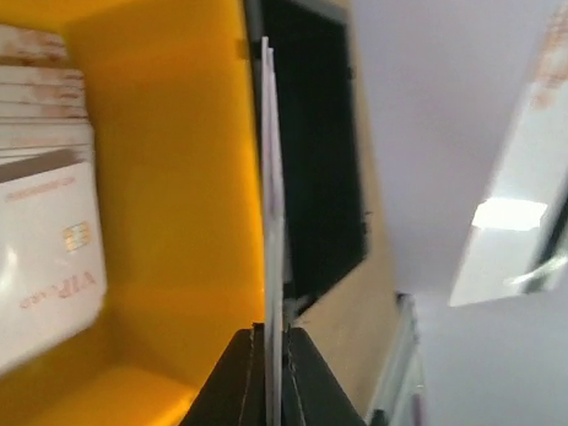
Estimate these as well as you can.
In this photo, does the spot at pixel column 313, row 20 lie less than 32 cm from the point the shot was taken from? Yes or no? yes
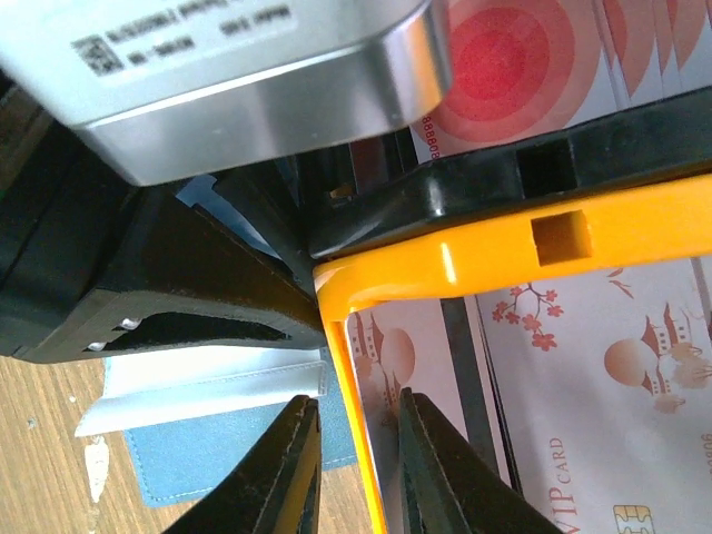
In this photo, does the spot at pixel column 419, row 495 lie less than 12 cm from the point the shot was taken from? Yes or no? yes
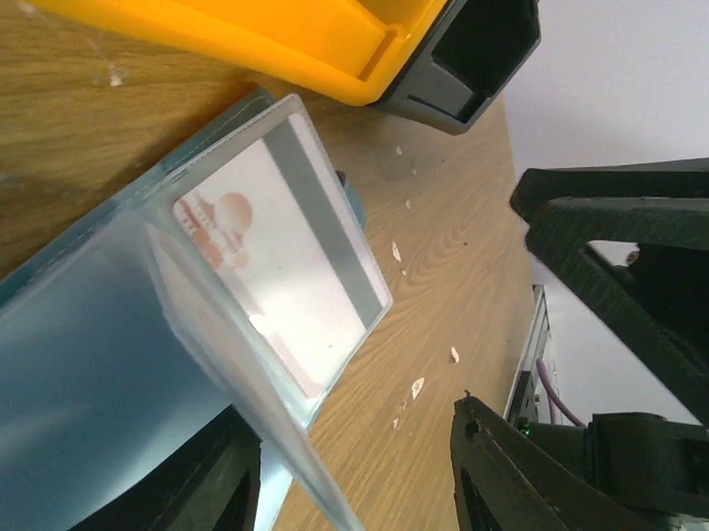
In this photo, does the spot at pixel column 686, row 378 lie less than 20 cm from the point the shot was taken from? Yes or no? yes
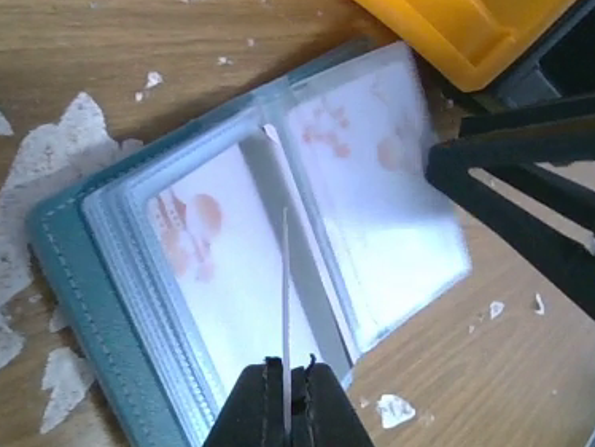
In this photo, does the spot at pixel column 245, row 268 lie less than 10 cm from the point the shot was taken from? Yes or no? no
